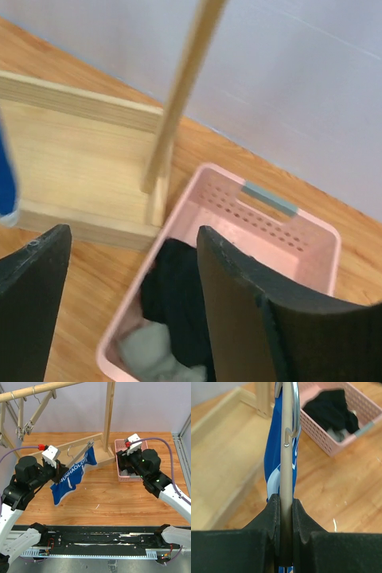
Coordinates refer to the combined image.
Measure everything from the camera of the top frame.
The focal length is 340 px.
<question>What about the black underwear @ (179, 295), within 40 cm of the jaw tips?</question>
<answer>Yep.</answer>
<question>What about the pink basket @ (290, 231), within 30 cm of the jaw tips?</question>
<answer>Nope.</answer>
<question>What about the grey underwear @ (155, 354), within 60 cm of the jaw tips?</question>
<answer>Yep.</answer>
